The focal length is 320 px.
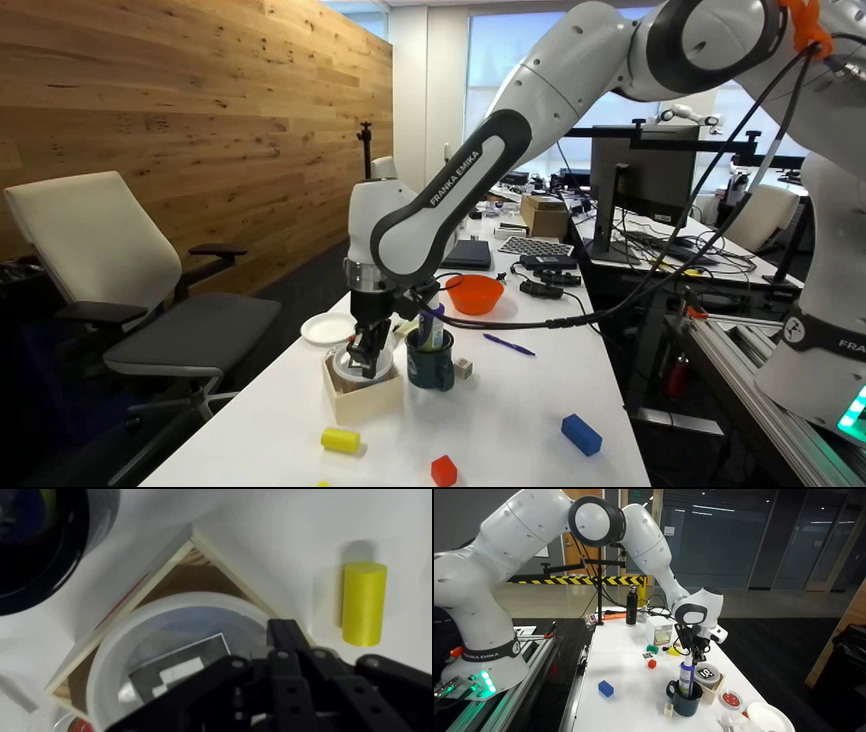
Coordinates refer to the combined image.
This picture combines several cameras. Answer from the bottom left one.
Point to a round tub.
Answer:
(188, 603)

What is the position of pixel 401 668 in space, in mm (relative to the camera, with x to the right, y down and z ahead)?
(67, 21, 115)

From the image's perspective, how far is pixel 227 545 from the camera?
239mm

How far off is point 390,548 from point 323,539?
0.06m

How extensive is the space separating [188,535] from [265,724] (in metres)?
0.15

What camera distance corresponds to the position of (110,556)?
0.776 feet

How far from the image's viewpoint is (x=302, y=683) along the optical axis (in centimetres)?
10.1

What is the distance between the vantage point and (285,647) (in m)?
0.14

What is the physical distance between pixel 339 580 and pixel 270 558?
0.06m

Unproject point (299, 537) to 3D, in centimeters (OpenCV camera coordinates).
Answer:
(6.3, -5.5, 24.0)

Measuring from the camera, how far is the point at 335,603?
265mm

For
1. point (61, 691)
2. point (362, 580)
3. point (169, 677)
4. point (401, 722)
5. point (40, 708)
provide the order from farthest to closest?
point (40, 708)
point (362, 580)
point (61, 691)
point (169, 677)
point (401, 722)

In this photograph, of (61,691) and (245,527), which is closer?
(61,691)

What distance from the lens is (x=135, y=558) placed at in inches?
9.38

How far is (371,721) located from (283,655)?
0.05 metres

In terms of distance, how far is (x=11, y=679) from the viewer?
269 mm

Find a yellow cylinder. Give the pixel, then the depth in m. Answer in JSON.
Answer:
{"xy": [364, 605], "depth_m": 0.241}

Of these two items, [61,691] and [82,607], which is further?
[82,607]

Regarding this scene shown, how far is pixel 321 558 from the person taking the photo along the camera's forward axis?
0.813 ft
